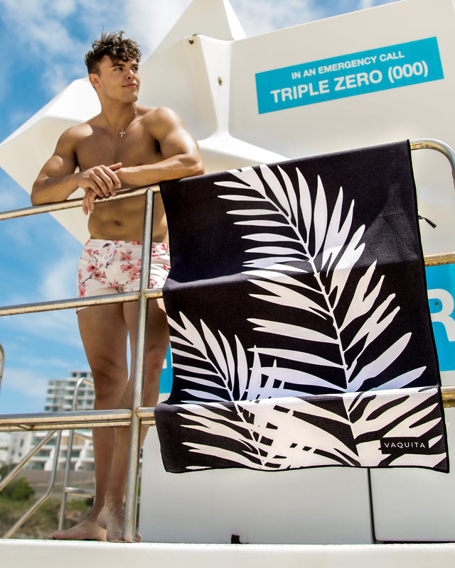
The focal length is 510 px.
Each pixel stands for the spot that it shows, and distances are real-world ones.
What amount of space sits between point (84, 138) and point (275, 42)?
118 cm

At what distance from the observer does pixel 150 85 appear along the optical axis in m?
2.74

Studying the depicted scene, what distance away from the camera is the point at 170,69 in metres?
2.71

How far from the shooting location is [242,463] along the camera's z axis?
4.14 ft

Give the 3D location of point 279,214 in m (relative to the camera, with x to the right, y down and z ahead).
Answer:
(0.15, -0.20, 1.46)

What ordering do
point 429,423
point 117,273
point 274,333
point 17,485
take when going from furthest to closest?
1. point 17,485
2. point 117,273
3. point 274,333
4. point 429,423

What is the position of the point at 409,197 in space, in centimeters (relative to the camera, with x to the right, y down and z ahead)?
(48, -23, 135)

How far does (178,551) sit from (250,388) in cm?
43

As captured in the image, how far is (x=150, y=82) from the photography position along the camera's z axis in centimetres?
274

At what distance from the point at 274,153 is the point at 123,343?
1.21 meters

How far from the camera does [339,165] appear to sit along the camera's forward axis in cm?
145

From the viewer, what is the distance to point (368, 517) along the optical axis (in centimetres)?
193

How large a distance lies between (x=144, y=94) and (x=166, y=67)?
18 cm

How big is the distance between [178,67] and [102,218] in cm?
121

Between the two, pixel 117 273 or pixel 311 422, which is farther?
pixel 117 273

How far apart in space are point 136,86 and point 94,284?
2.62 ft

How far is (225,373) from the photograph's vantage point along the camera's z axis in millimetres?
1348

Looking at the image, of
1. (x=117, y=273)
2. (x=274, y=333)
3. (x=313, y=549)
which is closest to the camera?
(x=313, y=549)

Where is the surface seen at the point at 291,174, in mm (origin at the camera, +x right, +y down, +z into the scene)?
(187, -320, 1489)

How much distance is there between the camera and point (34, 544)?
3.51ft

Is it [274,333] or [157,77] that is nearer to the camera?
[274,333]

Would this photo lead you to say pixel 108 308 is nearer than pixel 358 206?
No

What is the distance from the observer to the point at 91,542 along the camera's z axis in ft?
3.43
